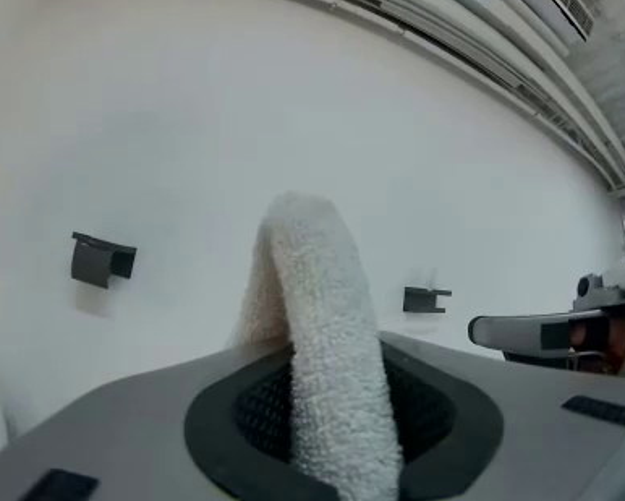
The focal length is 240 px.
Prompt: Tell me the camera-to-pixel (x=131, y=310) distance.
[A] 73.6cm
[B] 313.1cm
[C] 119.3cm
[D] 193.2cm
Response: A

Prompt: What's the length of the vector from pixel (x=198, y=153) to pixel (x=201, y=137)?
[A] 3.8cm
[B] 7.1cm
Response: B

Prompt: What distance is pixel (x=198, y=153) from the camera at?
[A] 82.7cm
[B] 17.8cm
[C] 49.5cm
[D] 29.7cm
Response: A

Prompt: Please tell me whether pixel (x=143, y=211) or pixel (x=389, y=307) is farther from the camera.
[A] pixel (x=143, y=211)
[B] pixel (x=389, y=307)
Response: B

